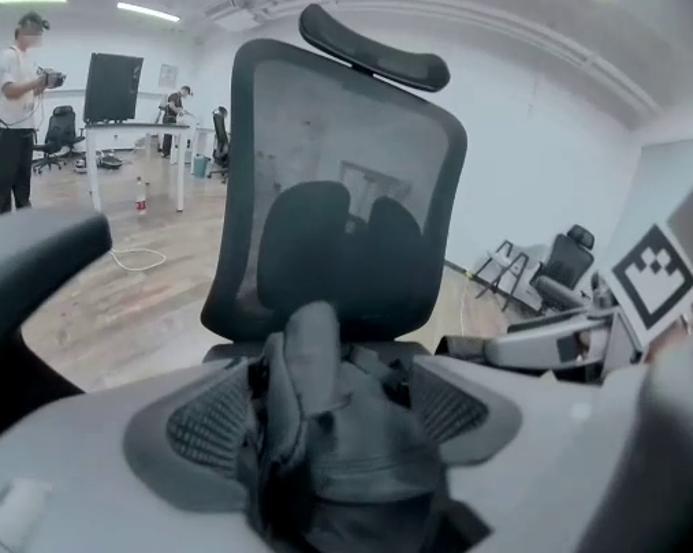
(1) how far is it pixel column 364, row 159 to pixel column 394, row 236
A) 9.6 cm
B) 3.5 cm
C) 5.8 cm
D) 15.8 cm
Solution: D) 15.8 cm
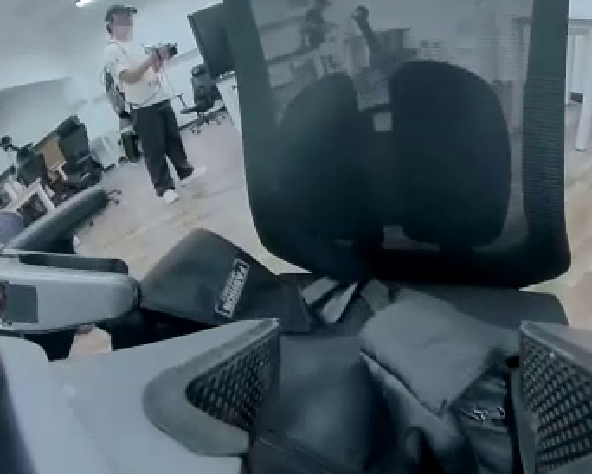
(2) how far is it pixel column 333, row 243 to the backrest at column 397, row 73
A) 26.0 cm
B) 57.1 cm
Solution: A) 26.0 cm
